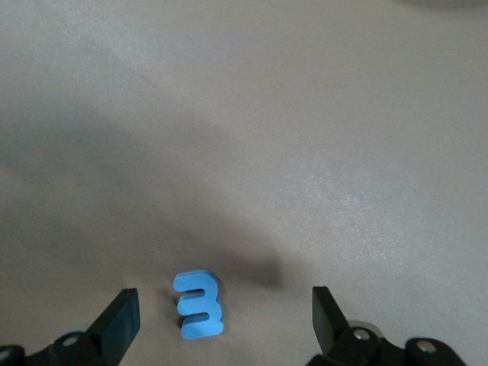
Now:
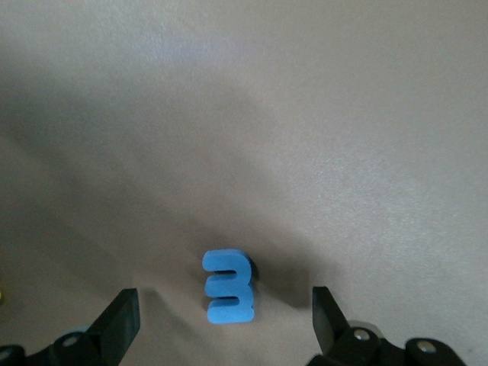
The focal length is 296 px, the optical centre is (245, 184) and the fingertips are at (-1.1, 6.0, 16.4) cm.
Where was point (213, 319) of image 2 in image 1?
[187, 336]
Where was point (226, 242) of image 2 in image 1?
[194, 262]
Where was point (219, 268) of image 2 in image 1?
[189, 287]
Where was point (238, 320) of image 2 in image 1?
[209, 334]
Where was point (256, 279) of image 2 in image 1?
[222, 294]
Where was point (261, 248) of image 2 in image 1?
[229, 261]
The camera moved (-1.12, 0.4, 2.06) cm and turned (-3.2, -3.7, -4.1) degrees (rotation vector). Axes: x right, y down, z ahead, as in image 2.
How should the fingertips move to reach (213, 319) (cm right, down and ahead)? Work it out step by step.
Same point in image 1: (187, 336)
Lens distortion: small
Without the rotation = (187, 336) rotated by (3.2, 3.7, 4.1) degrees = (198, 310)
Disparity in x = 198 - 213 = -15 px
Pixels from centre = 198 - 245 = -47 px
Depth = (focal length * move right - pixels from centre * move ahead) / disparity = (296 * (-1.12) - (-47) * 2.06) / (-15) = (-331.52 - (-96.82)) / (-15) = -234.7 / (-15) = 15.6 cm
Right of the camera = (x - centre x) * depth / focal length = (213 - 245) * 15.6 / 296 = -1.7 cm
Down from the camera = (y - centre y) * depth / focal length = (319 - 184) * 15.6 / 296 = 7.1 cm
Offset = (right, down, depth) - fingertips = (-1.7, 7.1, 15.6) - (-1.1, 6.0, 16.4) = (-0.6, 1.1, -0.8) cm
Between the fingers? maybe
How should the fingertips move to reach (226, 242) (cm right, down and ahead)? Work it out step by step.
Same point in image 1: (194, 262)
Lens distortion: small
Without the rotation = (194, 262) rotated by (3.2, 3.7, 4.1) degrees = (209, 241)
Disparity in x = 209 - 226 = -17 px
Pixels from centre = 209 - 245 = -36 px
Depth = (focal length * move right - pixels from centre * move ahead) / disparity = (296 * (-1.12) - (-36) * 2.06) / (-17) = (-331.52 - (-74.16)) / (-17) = -257.36 / (-17) = 15.1 cm
Right of the camera = (x - centre x) * depth / focal length = (226 - 245) * 15.1 / 296 = -1.0 cm
Down from the camera = (y - centre y) * depth / focal length = (242 - 184) * 15.1 / 296 = 3.0 cm
Offset = (right, down, depth) - fingertips = (-1.0, 3.0, 15.1) - (-1.1, 6.0, 16.4) = (0.1, -3.0, -1.3) cm
Between the fingers? no
